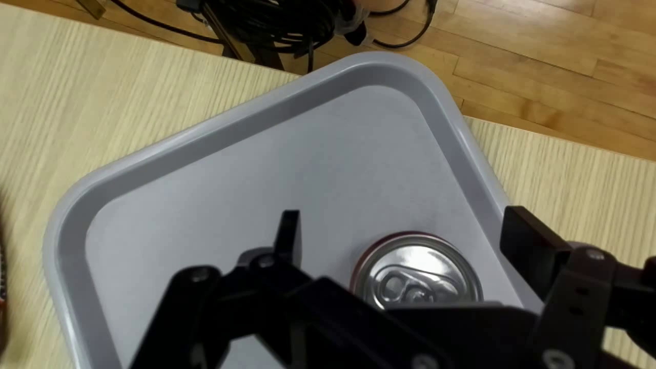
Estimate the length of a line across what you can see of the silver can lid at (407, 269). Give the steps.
True size ≈ 7.2 cm
Opposite edges: (353, 274), (469, 264)
Size in pixels = √((469 − 353)² + (274 − 264)²) = 116 px
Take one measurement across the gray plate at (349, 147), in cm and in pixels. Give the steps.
True size ≈ 30.9 cm
Opposite edges: (44, 238), (493, 175)
Size in pixels = √((493 − 44)² + (238 − 175)²) = 453 px
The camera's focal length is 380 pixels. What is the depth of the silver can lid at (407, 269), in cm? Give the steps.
Depth = focal length × true size / size in pixels = 380 × 7.2 / 116 = 23.6 cm
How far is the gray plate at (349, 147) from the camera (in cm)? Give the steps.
Depth = focal length × true size / size in pixels = 380 × 30.9 / 453 = 25.9 cm
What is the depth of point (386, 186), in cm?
27.4
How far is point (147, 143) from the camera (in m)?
0.282
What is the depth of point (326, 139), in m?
0.281
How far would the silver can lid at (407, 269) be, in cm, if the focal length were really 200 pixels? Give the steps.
Depth = focal length × true size / size in pixels = 200 × 7.2 / 116 = 12.4 cm
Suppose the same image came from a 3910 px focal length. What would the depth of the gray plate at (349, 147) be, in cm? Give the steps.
Depth = focal length × true size / size in pixels = 3910 × 30.9 / 453 = 266.7 cm
